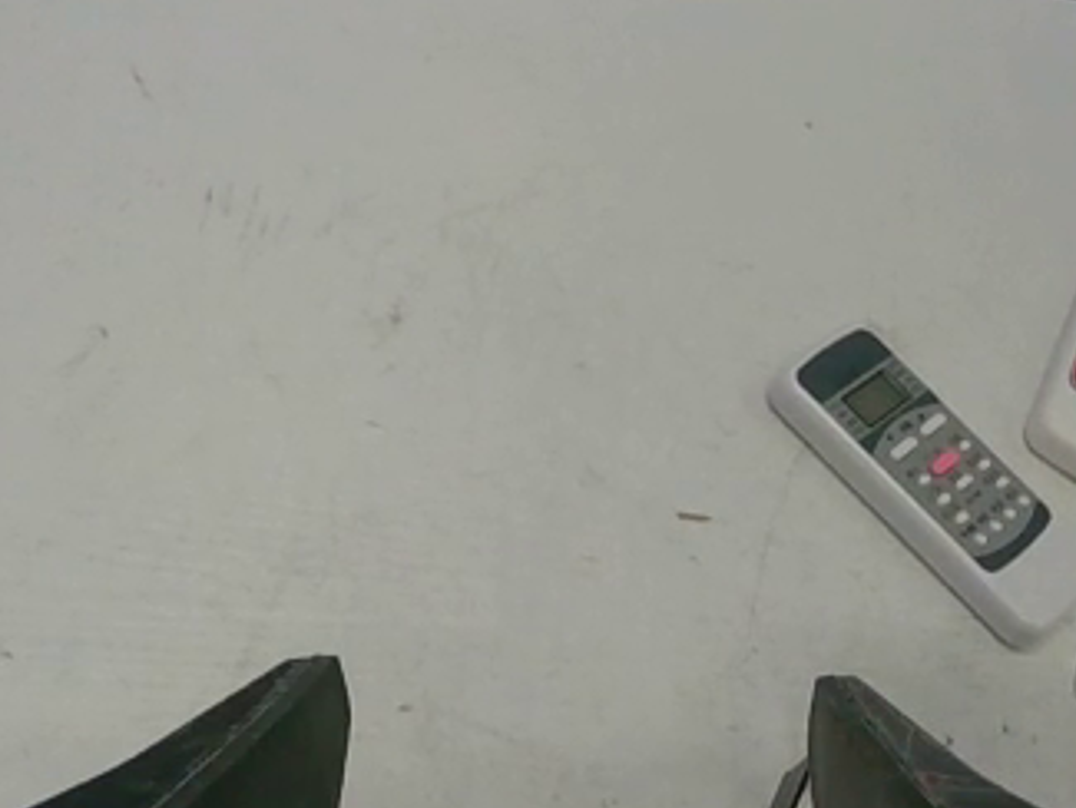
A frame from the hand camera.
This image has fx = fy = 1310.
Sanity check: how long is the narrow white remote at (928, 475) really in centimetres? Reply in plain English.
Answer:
About 12.6 centimeters, I think.
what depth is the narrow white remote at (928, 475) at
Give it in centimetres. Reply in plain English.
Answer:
Roughly 46.2 centimeters.
